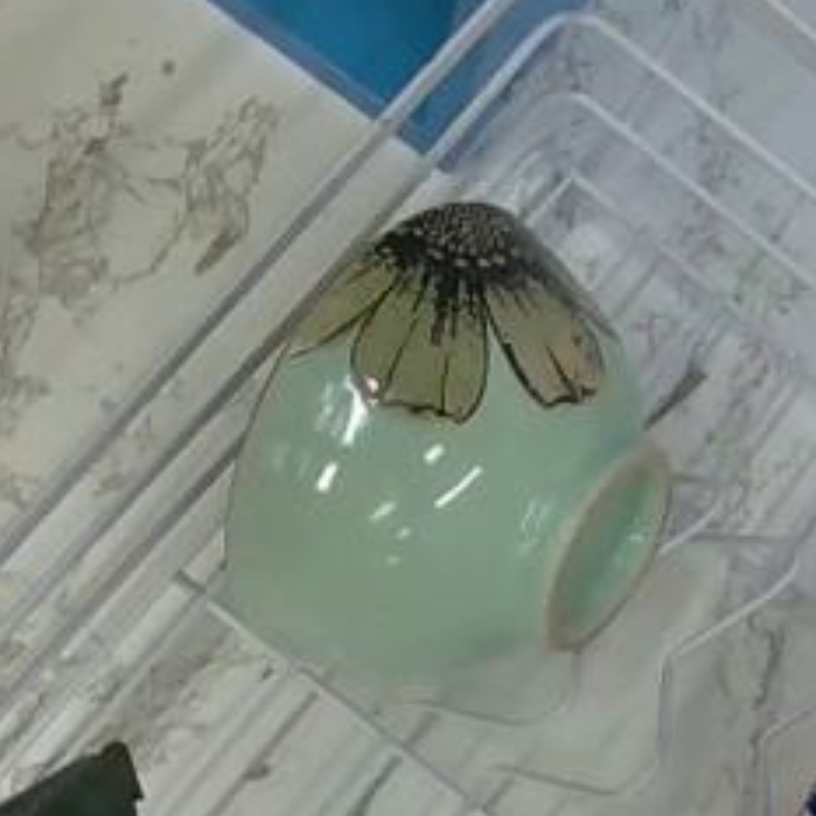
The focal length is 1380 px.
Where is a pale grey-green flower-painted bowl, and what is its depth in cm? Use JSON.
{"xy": [453, 474], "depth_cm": 28.5}
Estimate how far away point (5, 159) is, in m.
0.405
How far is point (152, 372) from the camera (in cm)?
39.6
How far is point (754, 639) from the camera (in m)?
0.427
